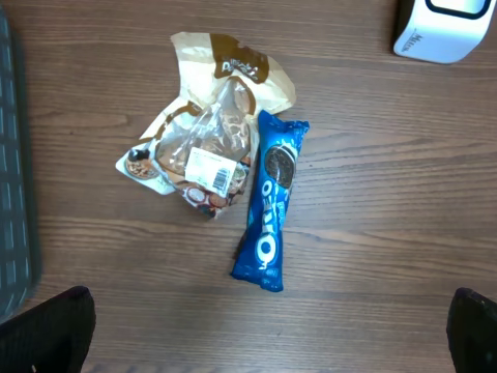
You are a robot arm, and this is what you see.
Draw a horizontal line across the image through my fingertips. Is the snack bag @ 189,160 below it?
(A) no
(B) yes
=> A
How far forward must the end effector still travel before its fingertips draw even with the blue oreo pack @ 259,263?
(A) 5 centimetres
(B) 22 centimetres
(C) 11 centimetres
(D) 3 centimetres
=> B
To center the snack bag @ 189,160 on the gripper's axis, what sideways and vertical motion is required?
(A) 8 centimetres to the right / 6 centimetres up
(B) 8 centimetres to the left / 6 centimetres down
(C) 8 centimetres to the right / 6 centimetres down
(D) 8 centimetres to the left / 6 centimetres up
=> B
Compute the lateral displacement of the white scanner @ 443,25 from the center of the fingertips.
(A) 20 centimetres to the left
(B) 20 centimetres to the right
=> B
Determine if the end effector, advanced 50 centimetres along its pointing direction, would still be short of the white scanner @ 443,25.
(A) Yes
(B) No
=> B
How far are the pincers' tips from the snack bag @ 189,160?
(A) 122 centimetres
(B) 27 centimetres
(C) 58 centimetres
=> B
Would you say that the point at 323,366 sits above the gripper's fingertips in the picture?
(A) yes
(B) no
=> B
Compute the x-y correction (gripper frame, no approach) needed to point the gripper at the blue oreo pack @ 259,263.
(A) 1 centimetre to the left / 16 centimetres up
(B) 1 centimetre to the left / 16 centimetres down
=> B
